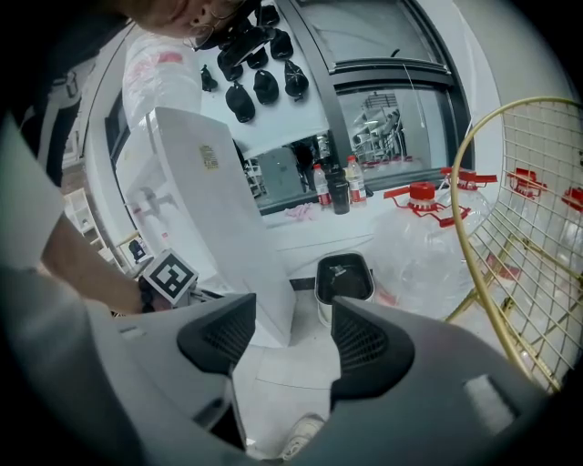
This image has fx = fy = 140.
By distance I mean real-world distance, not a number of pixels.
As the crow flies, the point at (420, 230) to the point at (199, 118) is 58.4 cm.
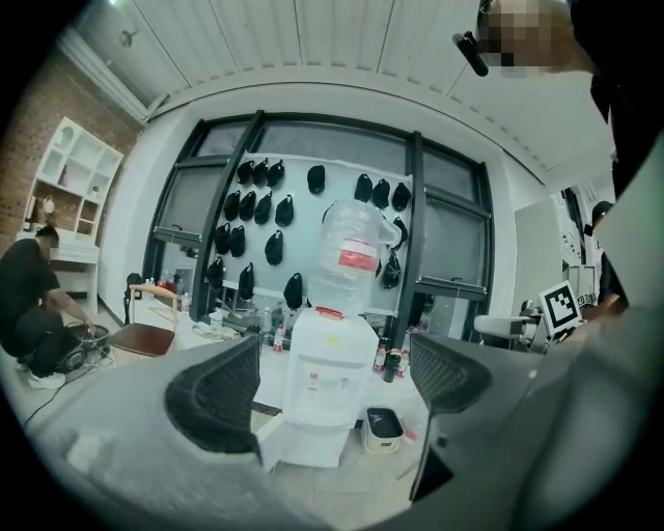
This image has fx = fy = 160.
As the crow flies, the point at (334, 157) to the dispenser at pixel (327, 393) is 168.8 cm.
